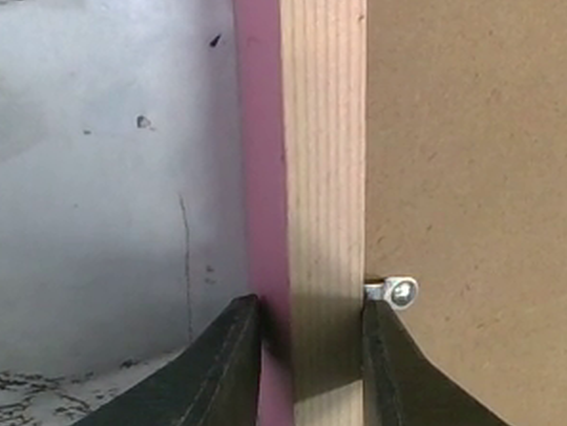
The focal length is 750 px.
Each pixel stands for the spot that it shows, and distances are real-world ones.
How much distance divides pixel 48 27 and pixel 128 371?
66 mm

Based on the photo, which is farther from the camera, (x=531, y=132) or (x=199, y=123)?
(x=531, y=132)

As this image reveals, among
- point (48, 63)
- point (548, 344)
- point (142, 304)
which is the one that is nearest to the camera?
point (48, 63)

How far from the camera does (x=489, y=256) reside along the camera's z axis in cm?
16.5

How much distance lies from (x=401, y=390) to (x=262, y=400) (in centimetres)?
6.9

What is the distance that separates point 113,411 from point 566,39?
0.115 m

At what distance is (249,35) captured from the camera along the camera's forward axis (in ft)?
0.419

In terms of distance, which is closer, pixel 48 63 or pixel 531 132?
pixel 48 63

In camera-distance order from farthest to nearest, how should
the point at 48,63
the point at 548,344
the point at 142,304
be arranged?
1. the point at 548,344
2. the point at 142,304
3. the point at 48,63

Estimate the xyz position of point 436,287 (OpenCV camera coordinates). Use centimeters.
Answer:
(3.4, 1.6, 16.2)

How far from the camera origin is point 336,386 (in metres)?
0.150

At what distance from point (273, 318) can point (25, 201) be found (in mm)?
50

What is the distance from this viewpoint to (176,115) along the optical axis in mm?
134

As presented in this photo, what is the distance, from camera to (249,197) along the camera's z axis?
0.467ft

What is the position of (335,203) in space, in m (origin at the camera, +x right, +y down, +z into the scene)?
(0.009, -0.002, 0.134)

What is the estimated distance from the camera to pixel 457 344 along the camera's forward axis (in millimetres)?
171

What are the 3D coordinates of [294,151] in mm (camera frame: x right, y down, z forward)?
(2, -10, 127)

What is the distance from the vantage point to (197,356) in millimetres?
111

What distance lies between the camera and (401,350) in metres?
0.112

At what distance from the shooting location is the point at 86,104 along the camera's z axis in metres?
0.127

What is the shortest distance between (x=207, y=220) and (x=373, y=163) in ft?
0.110

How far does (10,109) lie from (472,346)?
112mm
